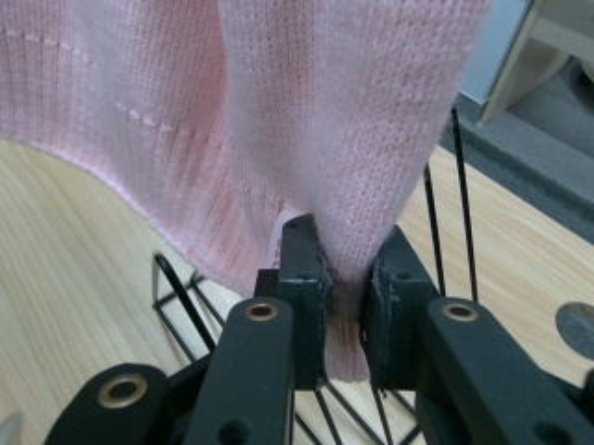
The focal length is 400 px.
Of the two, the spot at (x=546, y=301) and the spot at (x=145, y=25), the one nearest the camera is the spot at (x=145, y=25).
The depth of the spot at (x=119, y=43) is 0.113 m.
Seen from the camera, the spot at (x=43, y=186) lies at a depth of 0.389 m.
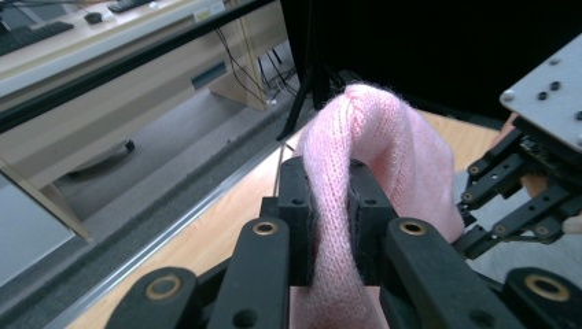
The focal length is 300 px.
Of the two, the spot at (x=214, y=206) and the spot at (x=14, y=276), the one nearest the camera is the spot at (x=214, y=206).
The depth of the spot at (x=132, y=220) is 1.377 m.
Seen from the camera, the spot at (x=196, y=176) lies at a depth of 1.521 m.
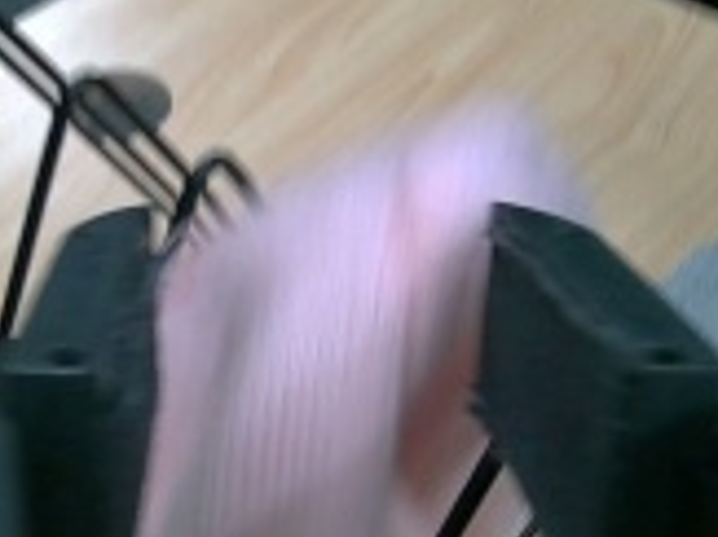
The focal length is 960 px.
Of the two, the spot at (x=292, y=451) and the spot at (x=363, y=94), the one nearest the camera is the spot at (x=292, y=451).
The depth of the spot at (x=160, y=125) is 0.421 m.
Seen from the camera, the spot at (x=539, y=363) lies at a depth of 0.090 m.
